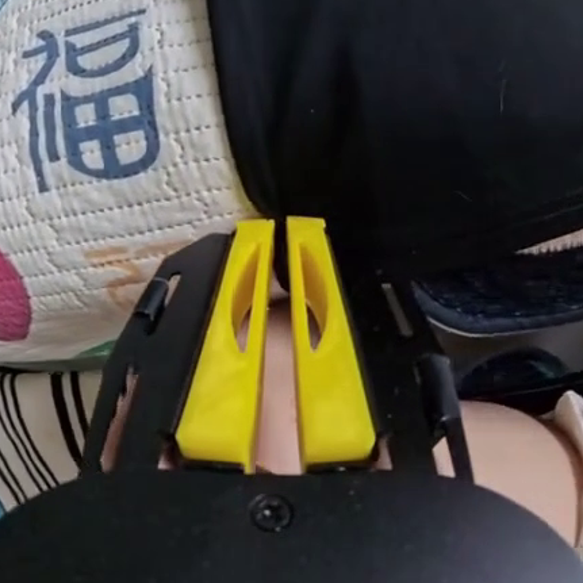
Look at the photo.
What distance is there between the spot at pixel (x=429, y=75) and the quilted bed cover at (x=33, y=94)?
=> 33.1 centimetres.
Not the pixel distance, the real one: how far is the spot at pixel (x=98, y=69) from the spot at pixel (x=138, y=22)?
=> 5.3 centimetres.
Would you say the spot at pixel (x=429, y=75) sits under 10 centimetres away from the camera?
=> No.
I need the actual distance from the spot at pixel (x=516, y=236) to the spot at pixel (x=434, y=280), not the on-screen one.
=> 7.6 centimetres.
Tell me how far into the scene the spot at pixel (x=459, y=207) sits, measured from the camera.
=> 26.7 centimetres.
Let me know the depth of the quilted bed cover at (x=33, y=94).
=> 25.2 centimetres.
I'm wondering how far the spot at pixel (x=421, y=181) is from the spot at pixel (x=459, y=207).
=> 3.7 centimetres.
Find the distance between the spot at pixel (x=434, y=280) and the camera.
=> 30.1 centimetres.
